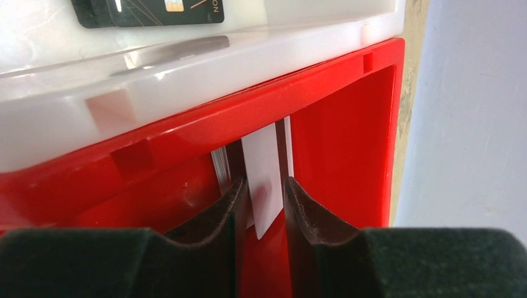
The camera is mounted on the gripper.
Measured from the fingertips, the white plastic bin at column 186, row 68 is 10.1 cm away.
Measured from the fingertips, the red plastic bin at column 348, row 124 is 5.7 cm away.
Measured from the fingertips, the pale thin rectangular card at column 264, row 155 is 2.2 cm away.
